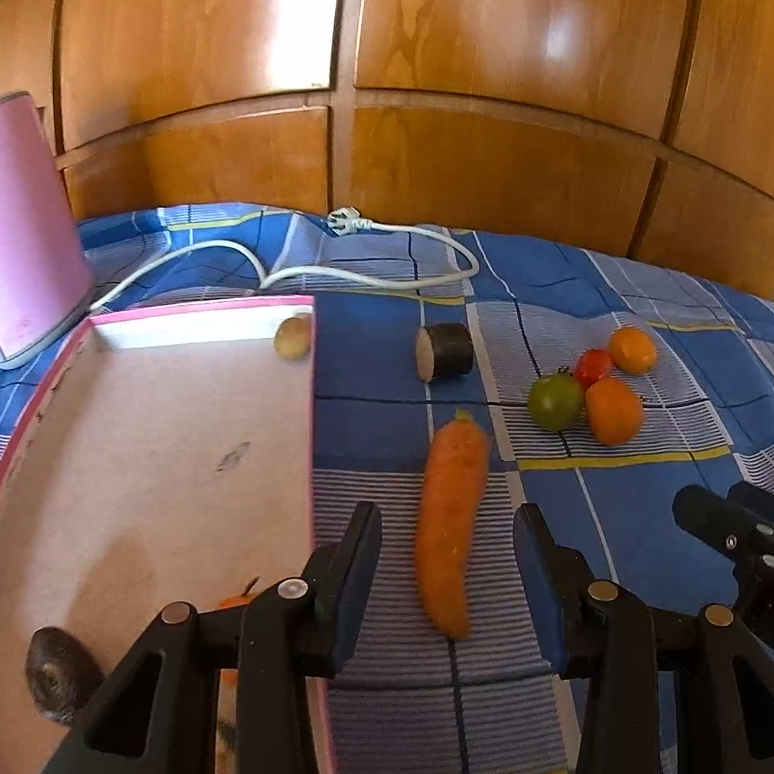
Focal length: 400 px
- If they were matching objects, which would take up fewer pixels in this wrist-camera shot, the orange carrot or the potato?
= the potato
- If the image were rotated 180 degrees, which side of the potato would the orange carrot be on, right or left?
= left
- To slide the pink-rimmed box at column 123, row 475 away from the centre of the photo, which side of it should you push on, left or right?
= right
- Looking at a see-through print of this image from behind, is the orange carrot to the right or left of the potato?
= left
